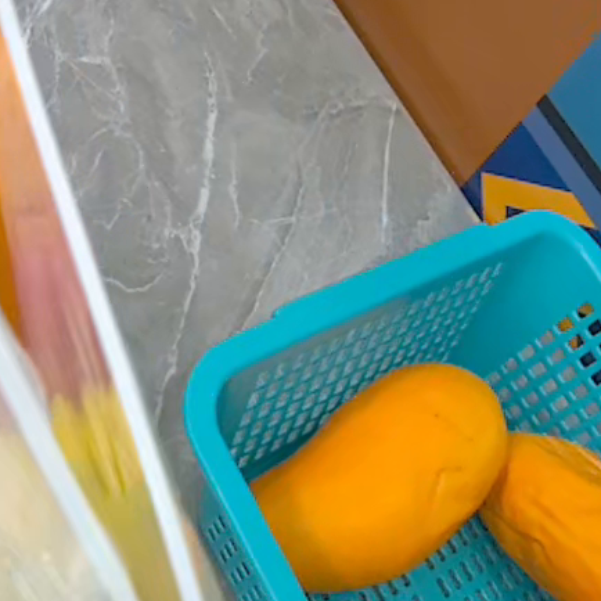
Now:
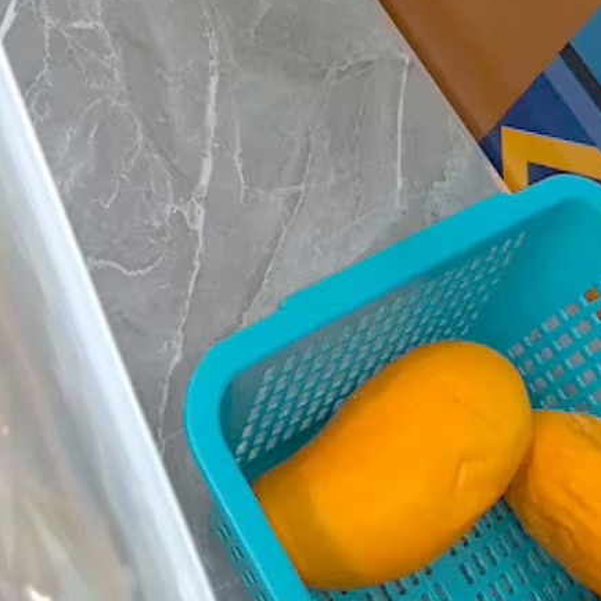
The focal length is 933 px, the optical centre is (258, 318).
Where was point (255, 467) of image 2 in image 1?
[249, 470]
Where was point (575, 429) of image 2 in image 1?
[547, 450]
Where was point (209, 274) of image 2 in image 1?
[204, 295]
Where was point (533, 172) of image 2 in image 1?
[511, 211]
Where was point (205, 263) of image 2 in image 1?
[200, 284]
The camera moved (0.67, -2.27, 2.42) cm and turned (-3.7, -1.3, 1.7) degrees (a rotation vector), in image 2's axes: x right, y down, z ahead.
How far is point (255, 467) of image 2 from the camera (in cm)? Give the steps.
In image 1: (249, 470)
Lens distortion: small, but non-square pixels can throw off triangulation
Depth by eye ≈ 44.9 cm
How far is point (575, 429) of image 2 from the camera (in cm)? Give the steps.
In image 1: (547, 450)
Lens distortion: small, but non-square pixels can throw off triangulation
Depth by eye ≈ 45.3 cm
